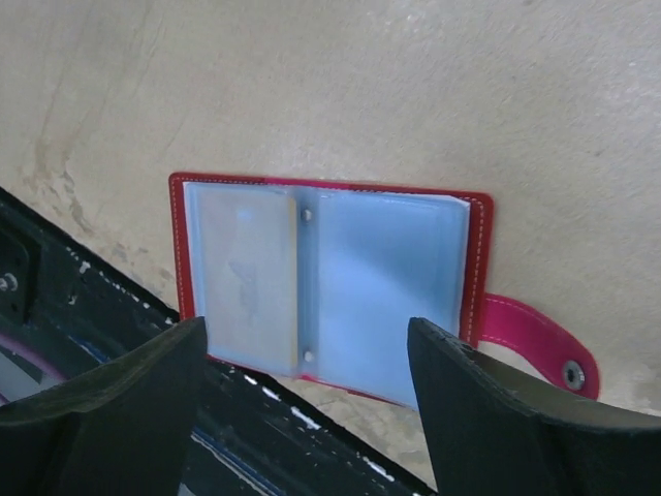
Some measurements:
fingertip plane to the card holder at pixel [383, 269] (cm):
4.4
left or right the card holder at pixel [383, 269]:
right
